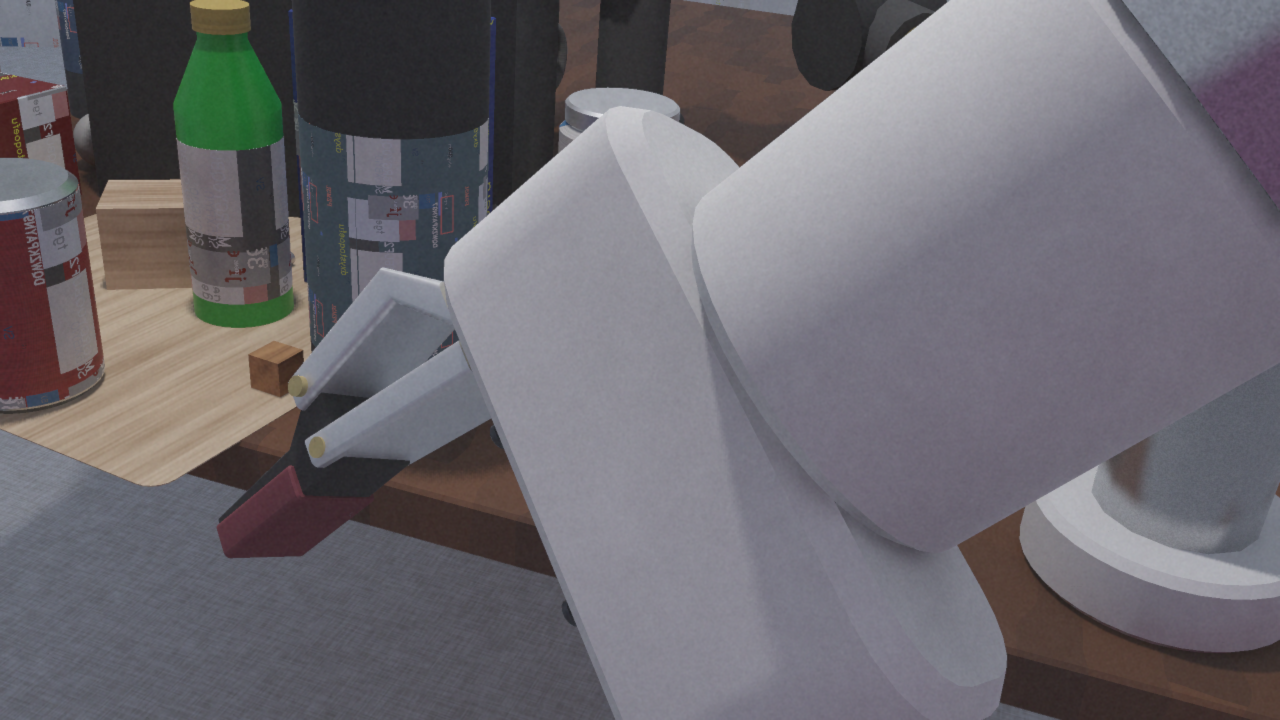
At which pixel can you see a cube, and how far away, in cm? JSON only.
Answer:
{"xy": [143, 235], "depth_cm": 71.3}

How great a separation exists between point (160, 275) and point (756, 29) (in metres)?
1.048

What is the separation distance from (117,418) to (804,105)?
841mm

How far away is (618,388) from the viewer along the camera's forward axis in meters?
0.190

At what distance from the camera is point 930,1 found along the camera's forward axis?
2.743 ft

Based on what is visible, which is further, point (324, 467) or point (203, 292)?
point (203, 292)

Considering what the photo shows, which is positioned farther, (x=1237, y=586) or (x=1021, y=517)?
(x=1021, y=517)

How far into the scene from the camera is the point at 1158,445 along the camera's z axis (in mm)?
488

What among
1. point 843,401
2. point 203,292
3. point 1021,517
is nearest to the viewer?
point 843,401

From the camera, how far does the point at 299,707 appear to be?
129.7cm

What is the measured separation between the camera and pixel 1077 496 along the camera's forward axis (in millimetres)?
529

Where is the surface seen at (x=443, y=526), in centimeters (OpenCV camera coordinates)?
(-9.3, 7.8, 56.0)

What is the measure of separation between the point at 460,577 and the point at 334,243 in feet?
3.375

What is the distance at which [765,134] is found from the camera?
1139 mm

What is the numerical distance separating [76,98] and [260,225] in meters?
0.460

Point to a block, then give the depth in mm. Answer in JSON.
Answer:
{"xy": [274, 367], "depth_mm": 616}

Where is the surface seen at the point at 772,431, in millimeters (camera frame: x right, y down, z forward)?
(20, 11, 176)

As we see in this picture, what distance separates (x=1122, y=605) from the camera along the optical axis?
1.616 ft

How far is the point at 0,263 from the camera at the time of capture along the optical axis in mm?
551
